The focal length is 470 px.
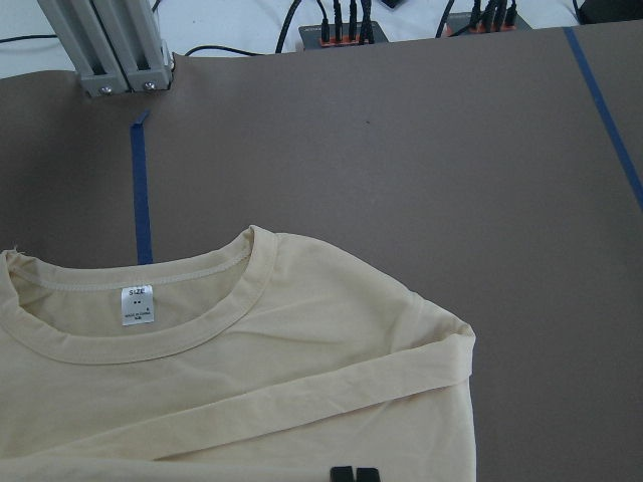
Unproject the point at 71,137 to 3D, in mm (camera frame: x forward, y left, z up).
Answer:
(360, 193, 82)

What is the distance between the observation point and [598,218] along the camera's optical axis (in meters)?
0.38

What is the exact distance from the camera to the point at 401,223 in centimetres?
36.0

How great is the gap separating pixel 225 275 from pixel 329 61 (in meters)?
0.21

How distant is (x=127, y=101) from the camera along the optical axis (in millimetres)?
375

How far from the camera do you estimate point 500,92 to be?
0.41 m

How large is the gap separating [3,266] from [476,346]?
32.7 centimetres

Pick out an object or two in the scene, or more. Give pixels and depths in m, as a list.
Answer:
- aluminium post (100,44): 0.324 m

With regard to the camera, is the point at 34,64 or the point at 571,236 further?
the point at 34,64

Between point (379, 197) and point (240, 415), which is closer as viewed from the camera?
point (240, 415)

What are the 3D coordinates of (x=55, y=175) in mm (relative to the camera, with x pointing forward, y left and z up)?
(348, 199, 51)

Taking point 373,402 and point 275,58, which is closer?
point 373,402

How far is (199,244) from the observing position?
0.34 metres

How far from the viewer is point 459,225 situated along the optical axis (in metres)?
0.36

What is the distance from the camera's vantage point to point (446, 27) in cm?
54.2

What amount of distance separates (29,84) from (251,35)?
0.25m

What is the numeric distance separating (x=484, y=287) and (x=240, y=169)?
206 millimetres

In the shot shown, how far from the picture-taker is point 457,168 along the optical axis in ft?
1.25
